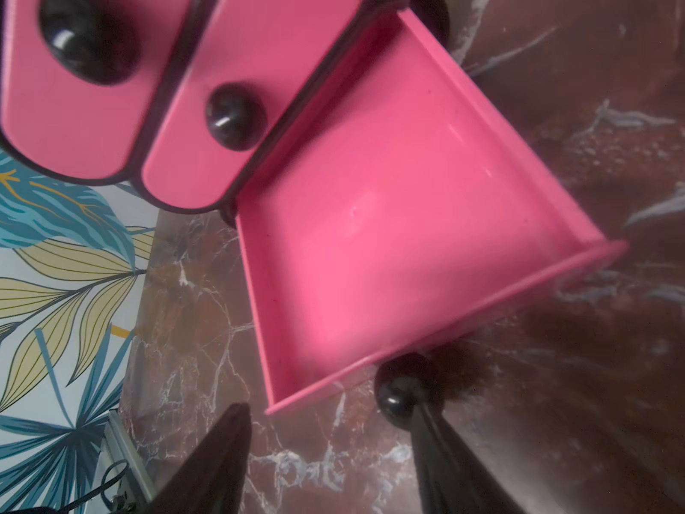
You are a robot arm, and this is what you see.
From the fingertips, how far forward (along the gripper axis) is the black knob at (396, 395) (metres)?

0.022 metres

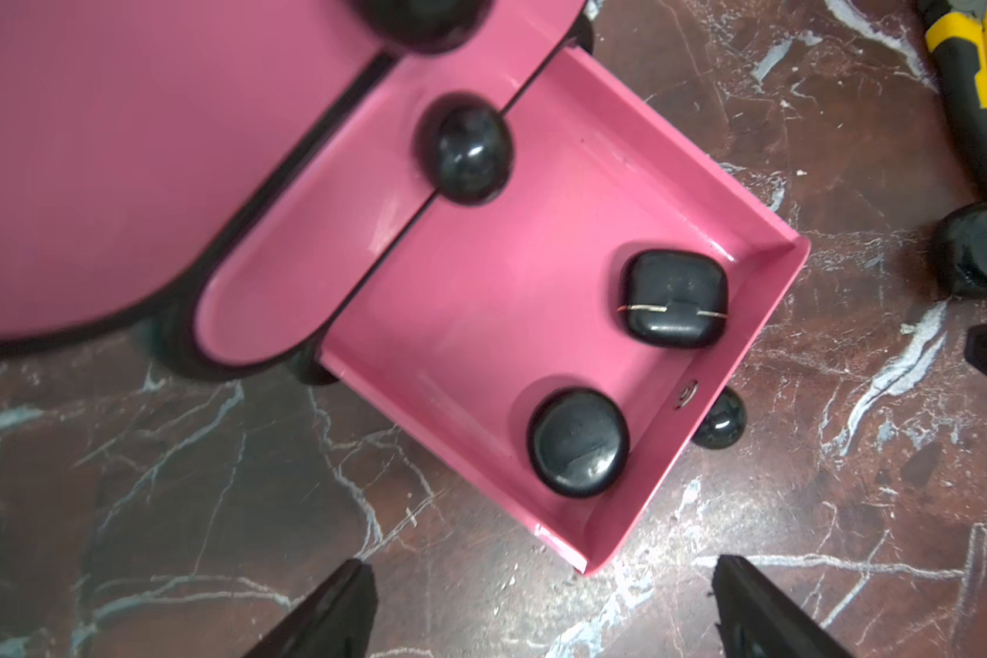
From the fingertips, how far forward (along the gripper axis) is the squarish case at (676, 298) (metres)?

0.112 metres

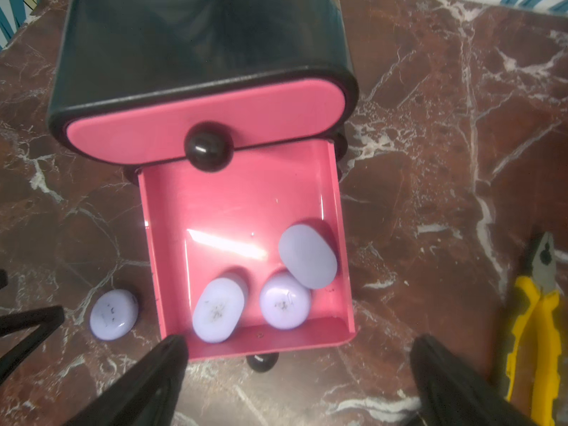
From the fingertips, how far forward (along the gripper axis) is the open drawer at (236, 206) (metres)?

0.150 metres

